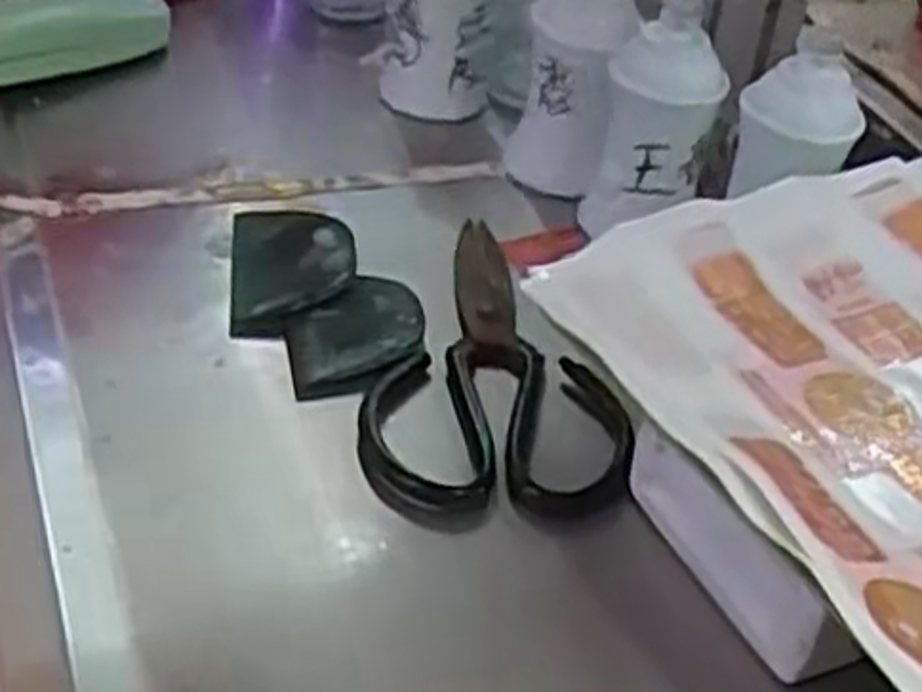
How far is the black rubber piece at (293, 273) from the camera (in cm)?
55.8
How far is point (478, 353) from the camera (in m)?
0.539
